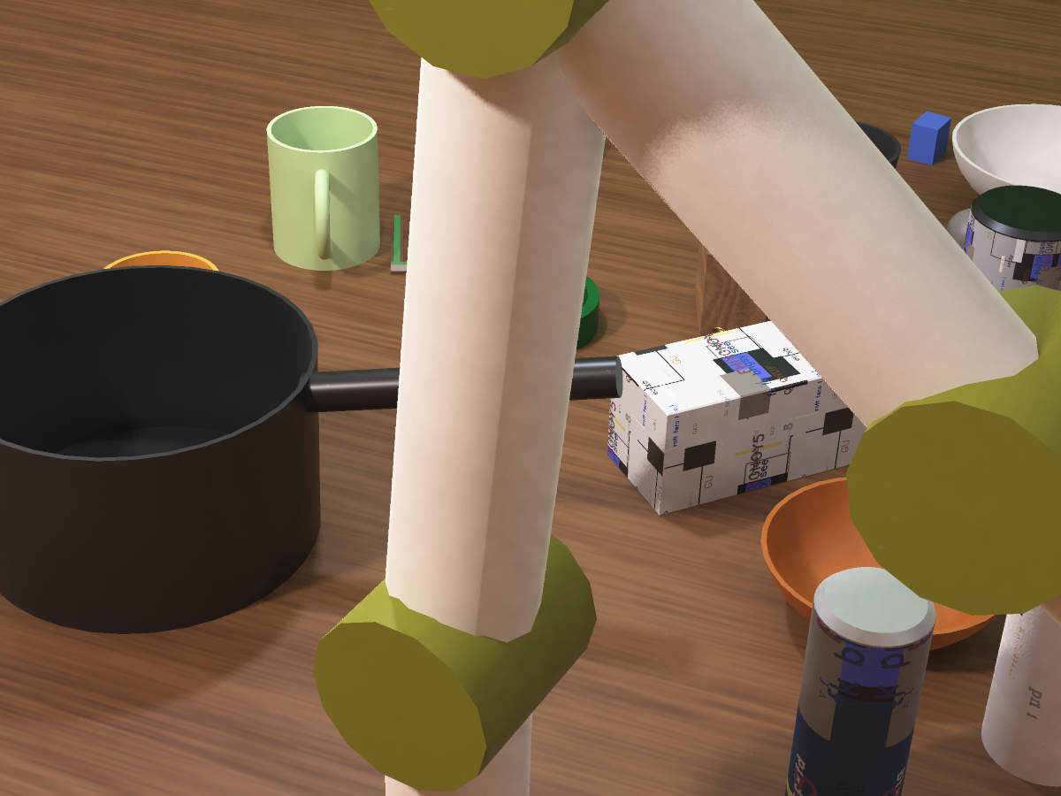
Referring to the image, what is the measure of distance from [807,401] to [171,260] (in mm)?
415

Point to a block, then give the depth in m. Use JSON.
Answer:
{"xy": [929, 138], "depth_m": 1.443}

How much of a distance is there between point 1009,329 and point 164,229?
892 millimetres

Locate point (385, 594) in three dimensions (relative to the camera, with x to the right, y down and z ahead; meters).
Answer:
(-0.054, 0.073, 0.661)

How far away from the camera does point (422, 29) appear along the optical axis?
50.6cm

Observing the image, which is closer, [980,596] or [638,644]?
[980,596]

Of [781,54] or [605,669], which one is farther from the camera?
[605,669]

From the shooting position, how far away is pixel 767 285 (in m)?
0.54

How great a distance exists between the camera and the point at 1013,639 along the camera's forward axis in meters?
0.85

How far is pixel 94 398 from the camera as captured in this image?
3.535 feet

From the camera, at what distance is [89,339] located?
1.06 meters

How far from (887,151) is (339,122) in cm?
39.7

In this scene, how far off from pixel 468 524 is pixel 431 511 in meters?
0.01

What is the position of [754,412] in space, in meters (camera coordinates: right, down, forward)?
(0.131, 0.009, 1.034)

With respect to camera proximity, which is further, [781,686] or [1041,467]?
[781,686]

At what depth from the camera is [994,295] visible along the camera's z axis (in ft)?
1.81

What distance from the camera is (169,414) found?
109.8cm

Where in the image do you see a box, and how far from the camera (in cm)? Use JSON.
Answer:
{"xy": [725, 418], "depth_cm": 102.7}

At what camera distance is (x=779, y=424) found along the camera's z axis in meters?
1.05
